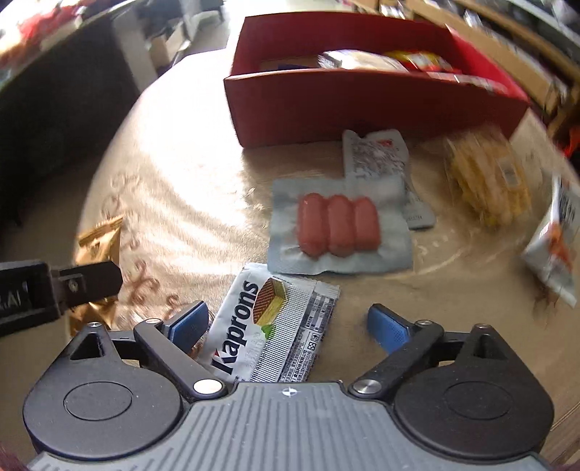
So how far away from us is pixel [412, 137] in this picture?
About 20.3 cm.
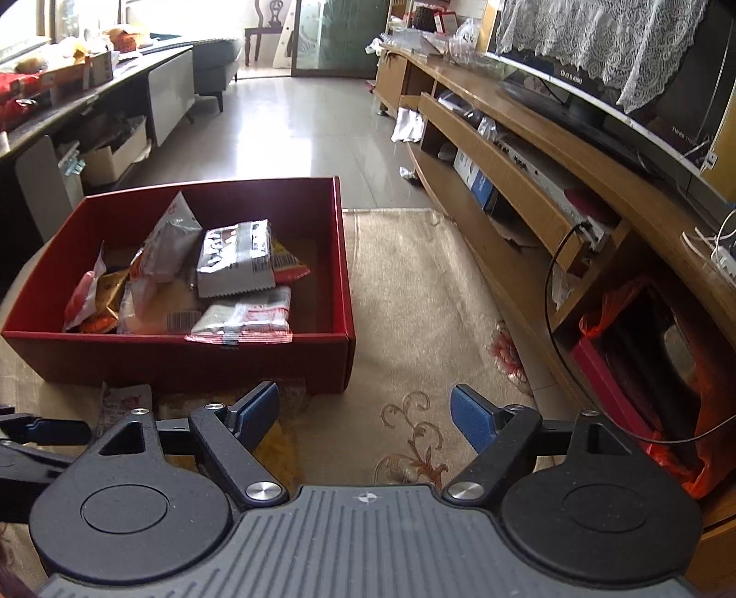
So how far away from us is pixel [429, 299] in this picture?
About 30.3 cm.
